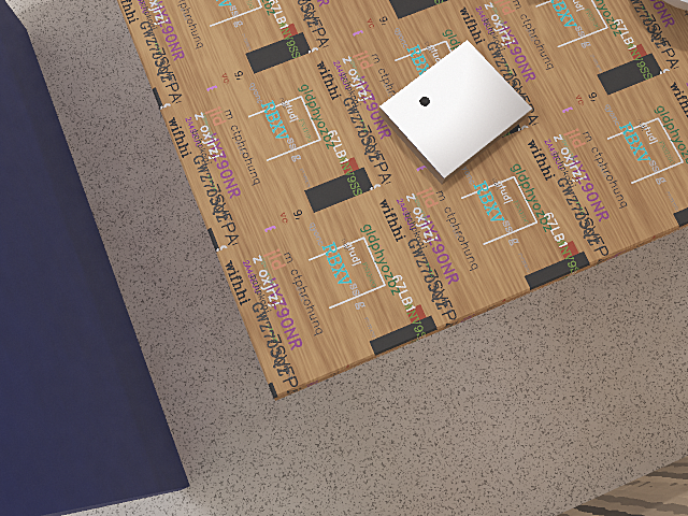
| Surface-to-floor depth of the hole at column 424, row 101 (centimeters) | 1.3 cm |
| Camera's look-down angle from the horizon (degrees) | 76° |
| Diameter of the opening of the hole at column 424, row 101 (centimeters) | 1.0 cm |
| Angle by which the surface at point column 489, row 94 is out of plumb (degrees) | 90° |
